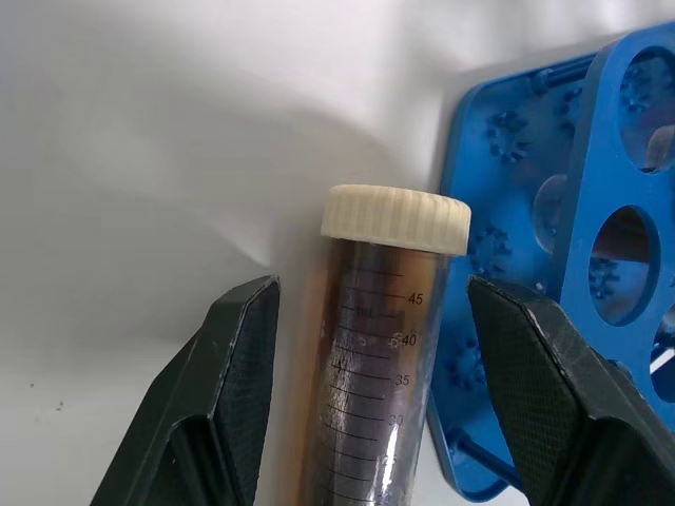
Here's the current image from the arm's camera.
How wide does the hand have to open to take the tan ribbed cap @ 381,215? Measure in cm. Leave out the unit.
1.3
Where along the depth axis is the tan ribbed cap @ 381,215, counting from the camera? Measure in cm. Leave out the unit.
9.3
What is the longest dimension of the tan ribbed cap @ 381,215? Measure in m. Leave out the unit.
0.034
